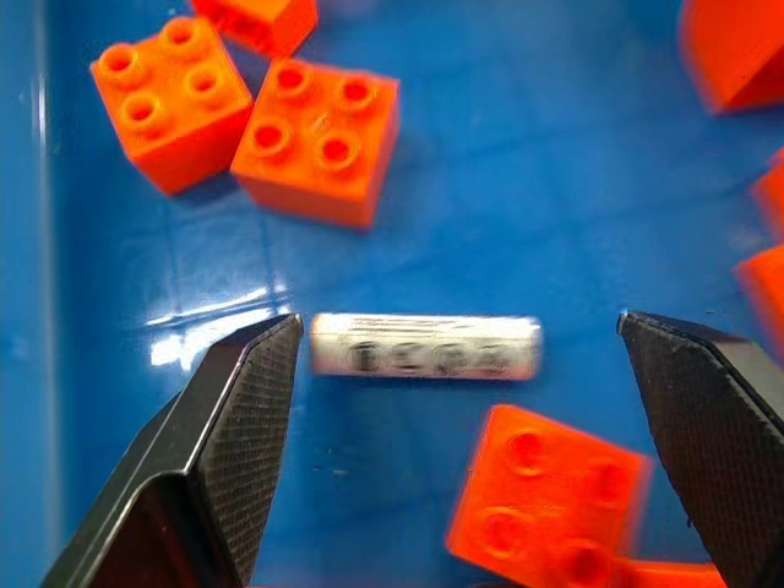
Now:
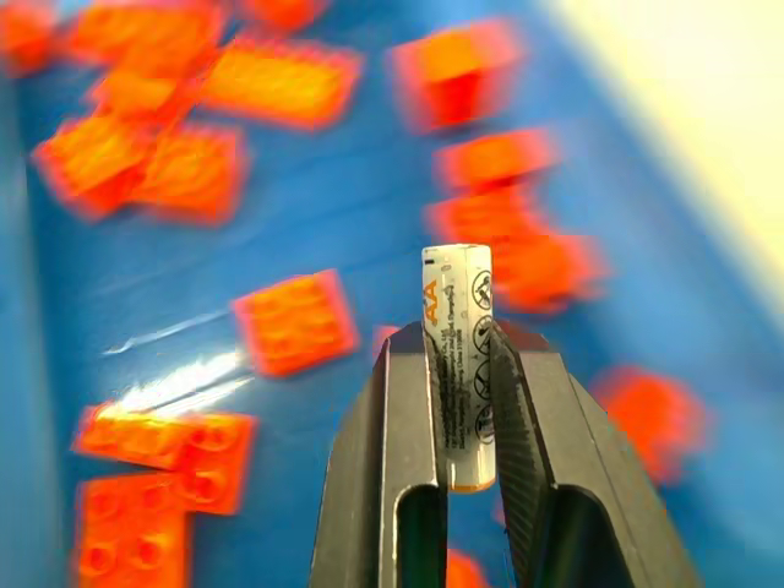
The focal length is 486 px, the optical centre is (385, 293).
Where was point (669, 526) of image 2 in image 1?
on the gripper
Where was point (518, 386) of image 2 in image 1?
on the gripper
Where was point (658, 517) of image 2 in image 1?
on the gripper
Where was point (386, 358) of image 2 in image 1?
on the gripper
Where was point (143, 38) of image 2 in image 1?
out of view
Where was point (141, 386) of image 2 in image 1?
hidden
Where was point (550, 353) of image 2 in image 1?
on the gripper
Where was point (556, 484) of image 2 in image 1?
on the gripper
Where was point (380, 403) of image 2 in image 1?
on the gripper
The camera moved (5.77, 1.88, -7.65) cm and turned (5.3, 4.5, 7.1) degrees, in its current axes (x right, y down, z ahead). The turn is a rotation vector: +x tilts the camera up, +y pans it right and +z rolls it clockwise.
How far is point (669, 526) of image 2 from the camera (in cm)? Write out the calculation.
Match in image 1: it moves with the camera, so can't triangulate
Depth by eye ≈ 5.7 cm
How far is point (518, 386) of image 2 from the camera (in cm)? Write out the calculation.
Match in image 1: it moves with the camera, so can't triangulate
Depth by eye ≈ 7.2 cm
